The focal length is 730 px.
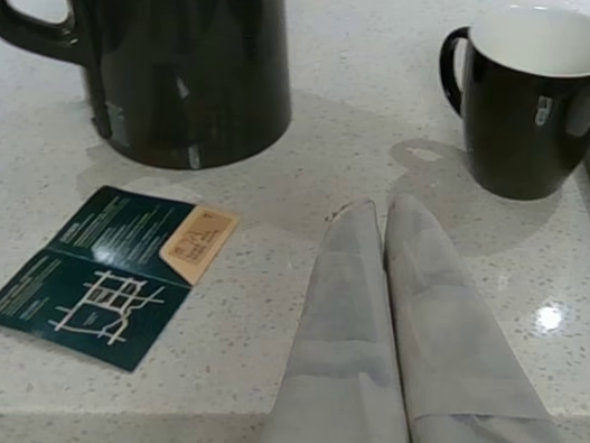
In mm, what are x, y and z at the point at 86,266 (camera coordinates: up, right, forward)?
(-26, -120, 421)

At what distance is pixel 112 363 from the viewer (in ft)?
1.200

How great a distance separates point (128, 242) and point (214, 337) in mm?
93

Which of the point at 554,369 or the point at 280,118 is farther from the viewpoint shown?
the point at 280,118

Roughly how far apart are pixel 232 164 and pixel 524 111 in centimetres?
19.7

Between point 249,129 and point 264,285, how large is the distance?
0.432ft

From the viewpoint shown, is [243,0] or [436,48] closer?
[243,0]

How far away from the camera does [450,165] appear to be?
500 mm

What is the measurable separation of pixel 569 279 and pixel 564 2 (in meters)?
0.387

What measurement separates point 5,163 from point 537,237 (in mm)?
357

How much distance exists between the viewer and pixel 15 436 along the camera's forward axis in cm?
35.8

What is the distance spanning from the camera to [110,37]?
45.2 centimetres

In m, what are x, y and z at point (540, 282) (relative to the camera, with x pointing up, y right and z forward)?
(-0.035, 0.140, 0.411)

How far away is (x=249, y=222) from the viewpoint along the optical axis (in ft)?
1.493

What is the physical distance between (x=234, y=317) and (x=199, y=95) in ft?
0.510

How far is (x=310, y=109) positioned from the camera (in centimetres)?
56.0

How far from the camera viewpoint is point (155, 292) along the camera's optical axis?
40.6 cm

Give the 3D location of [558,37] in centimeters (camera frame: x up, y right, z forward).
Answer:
(11.6, 16.6, 46.1)

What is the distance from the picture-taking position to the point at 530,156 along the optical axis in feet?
1.436

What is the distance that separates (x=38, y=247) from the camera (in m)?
0.438
